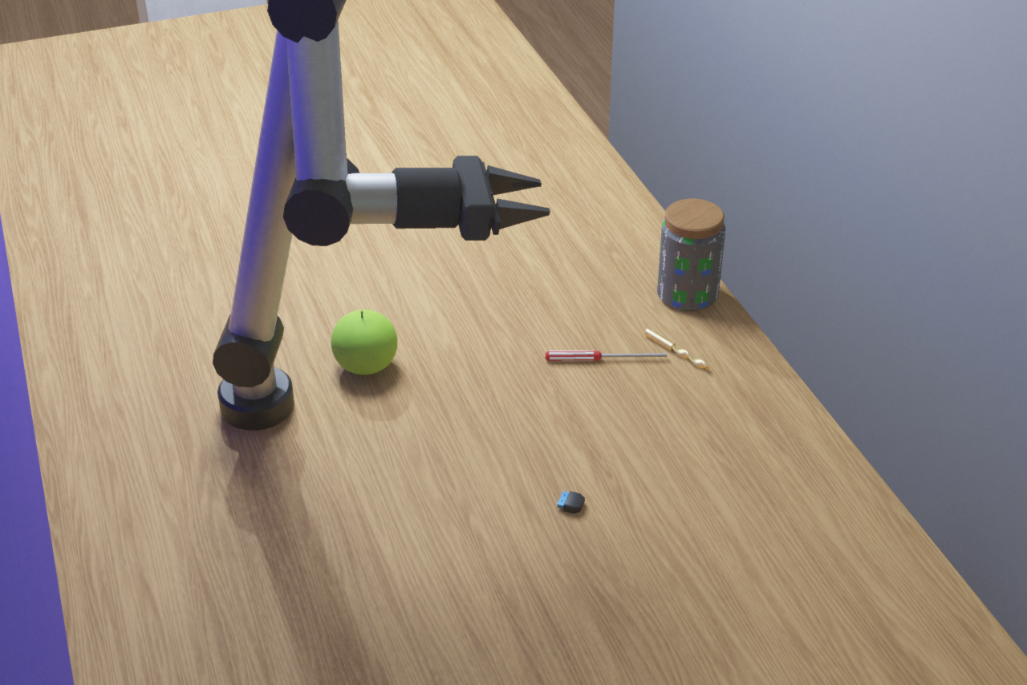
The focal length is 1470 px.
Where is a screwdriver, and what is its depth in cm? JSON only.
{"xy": [589, 355], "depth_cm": 178.9}
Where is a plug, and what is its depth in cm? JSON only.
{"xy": [571, 502], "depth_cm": 158.9}
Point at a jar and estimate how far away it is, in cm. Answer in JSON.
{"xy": [691, 254], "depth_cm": 181.6}
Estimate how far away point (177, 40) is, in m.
2.479
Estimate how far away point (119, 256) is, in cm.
197.6
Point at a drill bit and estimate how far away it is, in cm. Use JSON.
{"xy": [673, 347], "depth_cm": 180.3}
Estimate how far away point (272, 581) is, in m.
1.513
